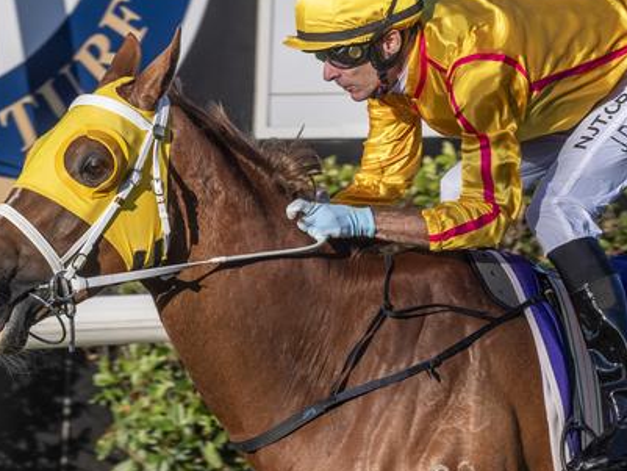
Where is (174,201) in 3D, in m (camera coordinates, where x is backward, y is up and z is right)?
(-6.97, 0.08, -0.31)

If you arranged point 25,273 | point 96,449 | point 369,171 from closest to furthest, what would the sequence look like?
1. point 25,273
2. point 369,171
3. point 96,449

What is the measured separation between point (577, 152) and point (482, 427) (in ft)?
3.46

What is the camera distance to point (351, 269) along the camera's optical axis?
737 centimetres

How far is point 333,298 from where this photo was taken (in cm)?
727

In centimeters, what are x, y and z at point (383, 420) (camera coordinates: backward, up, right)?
(-697, -41, 16)

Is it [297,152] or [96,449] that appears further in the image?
[96,449]

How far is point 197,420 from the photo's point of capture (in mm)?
9401

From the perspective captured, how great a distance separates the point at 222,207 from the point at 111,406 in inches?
115

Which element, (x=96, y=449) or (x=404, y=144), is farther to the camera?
(x=96, y=449)

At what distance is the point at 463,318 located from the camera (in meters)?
7.35

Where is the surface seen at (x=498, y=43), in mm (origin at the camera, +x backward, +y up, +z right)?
(-7210, 442, 424)

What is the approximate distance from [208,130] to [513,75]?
713 mm

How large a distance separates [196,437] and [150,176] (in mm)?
2712

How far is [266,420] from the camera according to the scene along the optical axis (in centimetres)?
706

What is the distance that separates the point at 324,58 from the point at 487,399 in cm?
91

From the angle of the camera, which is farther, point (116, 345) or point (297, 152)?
point (116, 345)

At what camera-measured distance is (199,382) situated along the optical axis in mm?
7195

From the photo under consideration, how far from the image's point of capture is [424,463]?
22.6 feet

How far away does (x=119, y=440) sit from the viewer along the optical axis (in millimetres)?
9593

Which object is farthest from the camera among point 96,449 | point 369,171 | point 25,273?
point 96,449

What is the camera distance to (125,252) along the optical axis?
679 cm

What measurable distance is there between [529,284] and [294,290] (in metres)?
0.71
